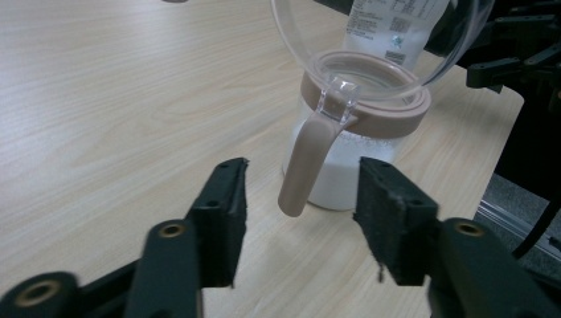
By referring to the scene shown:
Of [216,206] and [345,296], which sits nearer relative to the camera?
[216,206]

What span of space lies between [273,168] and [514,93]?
0.416 meters

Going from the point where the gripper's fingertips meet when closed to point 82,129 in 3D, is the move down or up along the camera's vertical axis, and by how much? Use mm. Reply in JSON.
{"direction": "up", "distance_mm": 30}

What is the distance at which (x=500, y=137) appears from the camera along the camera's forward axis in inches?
13.16

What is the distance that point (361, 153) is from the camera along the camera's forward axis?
0.573 feet

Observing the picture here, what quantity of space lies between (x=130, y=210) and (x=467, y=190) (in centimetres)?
28.0

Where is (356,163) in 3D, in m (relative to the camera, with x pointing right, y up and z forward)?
(0.049, -0.003, 0.182)

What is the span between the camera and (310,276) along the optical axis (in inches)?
7.07

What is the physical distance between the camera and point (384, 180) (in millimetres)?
85

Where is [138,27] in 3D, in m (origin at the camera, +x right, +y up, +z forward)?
(-0.187, 0.174, 0.377)

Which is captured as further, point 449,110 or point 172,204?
point 449,110

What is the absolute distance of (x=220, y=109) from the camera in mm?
280

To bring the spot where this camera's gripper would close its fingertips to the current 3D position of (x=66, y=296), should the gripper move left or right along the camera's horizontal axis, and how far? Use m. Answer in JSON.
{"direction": "left", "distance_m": 0.051}

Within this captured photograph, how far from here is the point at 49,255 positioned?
0.161m

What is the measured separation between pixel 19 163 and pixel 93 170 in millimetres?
46

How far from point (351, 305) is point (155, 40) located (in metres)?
0.362

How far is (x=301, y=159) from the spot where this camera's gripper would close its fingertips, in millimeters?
40

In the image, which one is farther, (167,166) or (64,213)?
(167,166)

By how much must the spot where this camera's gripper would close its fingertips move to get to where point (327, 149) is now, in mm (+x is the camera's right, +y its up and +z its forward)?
(14, 11, 33)

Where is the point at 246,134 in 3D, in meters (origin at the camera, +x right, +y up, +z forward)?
(-0.029, 0.022, 0.261)

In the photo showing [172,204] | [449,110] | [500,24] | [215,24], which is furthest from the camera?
[215,24]

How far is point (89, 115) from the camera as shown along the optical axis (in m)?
0.243

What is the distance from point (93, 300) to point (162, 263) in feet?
0.061

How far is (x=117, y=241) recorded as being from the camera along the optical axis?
0.569 ft

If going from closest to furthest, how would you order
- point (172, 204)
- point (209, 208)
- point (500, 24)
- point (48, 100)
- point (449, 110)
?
point (209, 208) < point (172, 204) < point (48, 100) < point (500, 24) < point (449, 110)

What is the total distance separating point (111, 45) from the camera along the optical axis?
1.087ft

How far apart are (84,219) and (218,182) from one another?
0.143m
